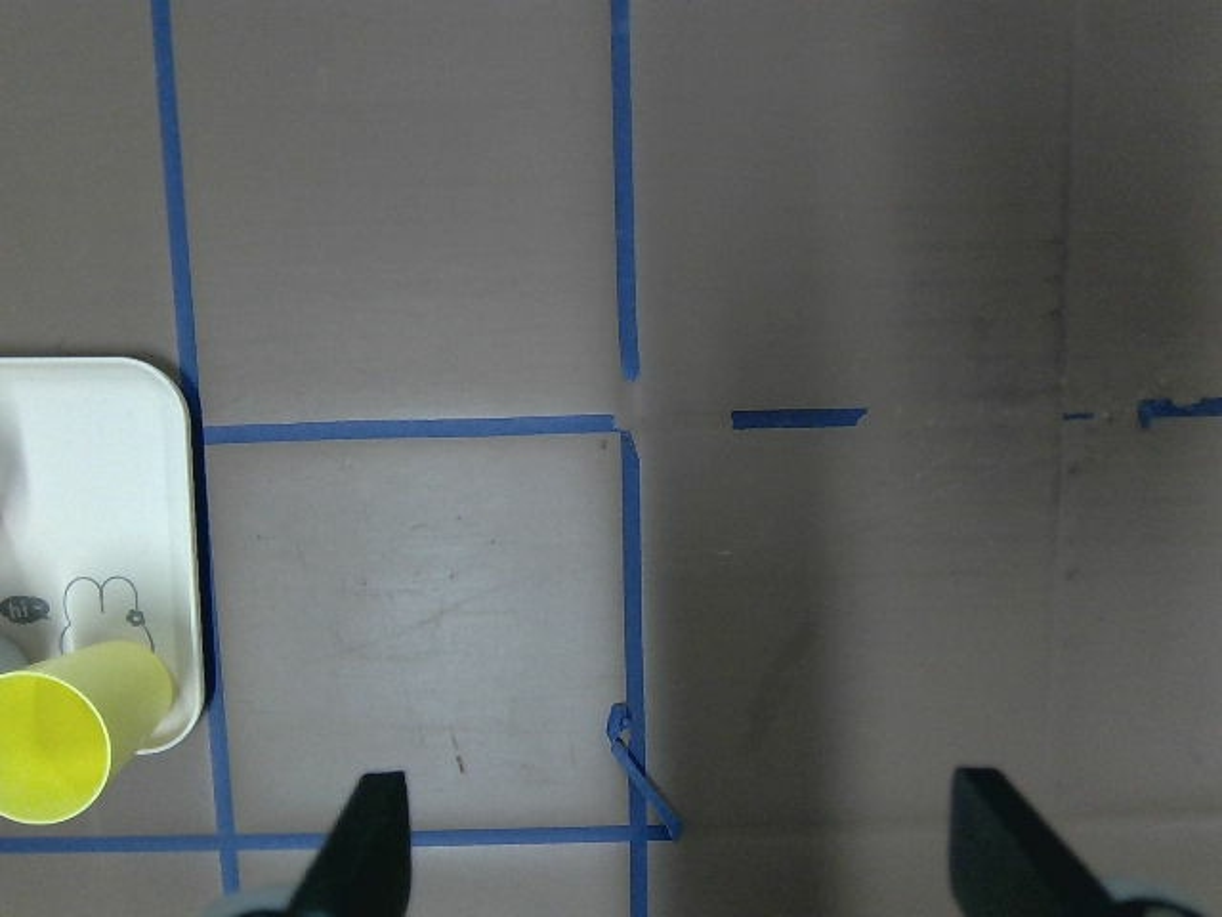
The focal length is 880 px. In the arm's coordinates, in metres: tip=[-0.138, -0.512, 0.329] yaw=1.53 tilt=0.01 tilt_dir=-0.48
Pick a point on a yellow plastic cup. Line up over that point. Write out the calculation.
Yellow plastic cup: pixel (117, 711)
Going straight down, the gripper lands at: (641, 496)
Offset right in the picture ≈ -0.261 m
Offset up in the picture ≈ -0.096 m
Picture right, in the arm's axes = (cos(yaw), sin(yaw)) = (cos(1.53), sin(1.53)) = (0.041, 0.999)
Picture up, in the arm's axes = (-sin(yaw), cos(yaw)) = (-0.999, 0.041)
Move = offset right · picture right + offset up · picture up = -0.261 · (0.041, 0.999) + (-0.096) · (-0.999, 0.041) = (0.085, -0.265) m
New position = tip + move = (-0.138, -0.512) + (0.085, -0.265) = (-0.053, -0.777) m
Distance to move = √(0.085² + (-0.265)²) = 0.278 m
Lined up before the move (within 0.02 m)? 0.278 ≥ 0.02, so no
